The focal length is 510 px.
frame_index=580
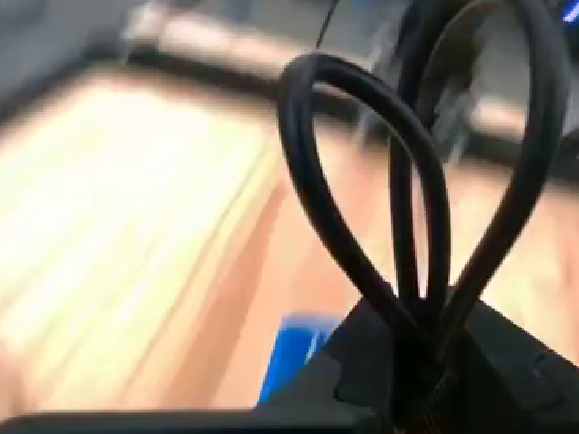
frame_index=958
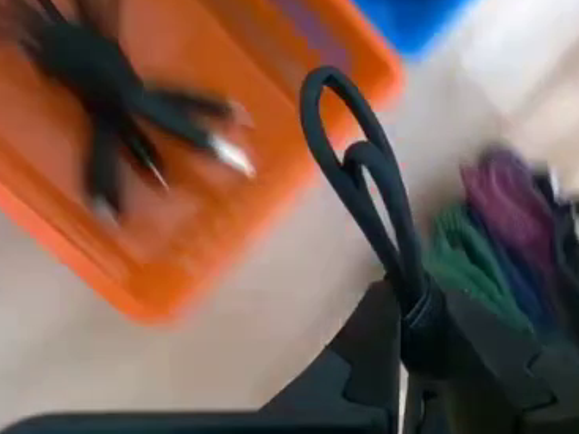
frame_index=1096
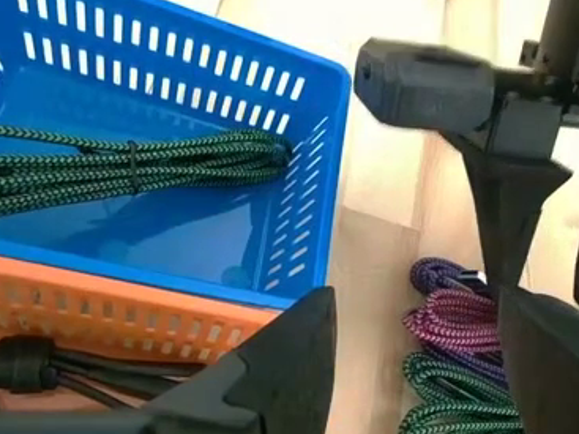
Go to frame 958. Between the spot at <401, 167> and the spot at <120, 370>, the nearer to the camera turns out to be the spot at <120, 370>.
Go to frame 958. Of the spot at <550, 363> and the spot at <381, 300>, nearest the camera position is the spot at <550, 363>.
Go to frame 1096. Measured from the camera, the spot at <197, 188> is 248 mm away.
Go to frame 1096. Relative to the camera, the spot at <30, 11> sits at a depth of 227 mm.
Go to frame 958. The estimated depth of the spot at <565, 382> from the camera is 60 mm.
